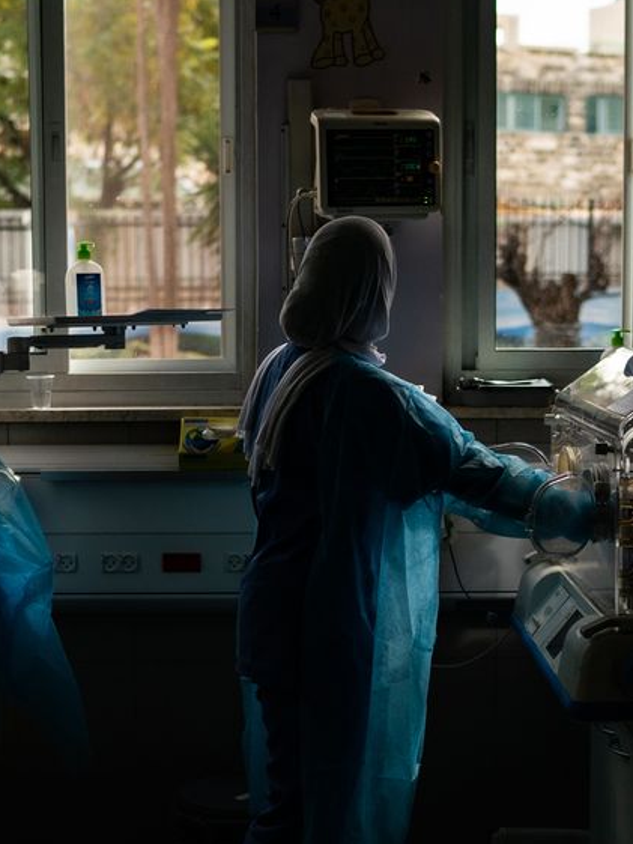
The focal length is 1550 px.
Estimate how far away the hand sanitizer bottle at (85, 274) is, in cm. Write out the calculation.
Edges: (85, 240), (86, 317)
Actual span ≈ 17.2 cm
Span in the image = √((86 - 85)² + (317 - 240)²) = 77 px
Depth = focal length × actual span / span in the image = 1550 × 17.2 / 77 = 346.2 cm
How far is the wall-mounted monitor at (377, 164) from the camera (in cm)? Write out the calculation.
Edges: (312, 164), (442, 164)
Actual span ≈ 27.0 cm
Span in the image = 442 - 312 = 130 px
Depth = focal length × actual span / span in the image = 1550 × 27.0 / 130 = 321.9 cm
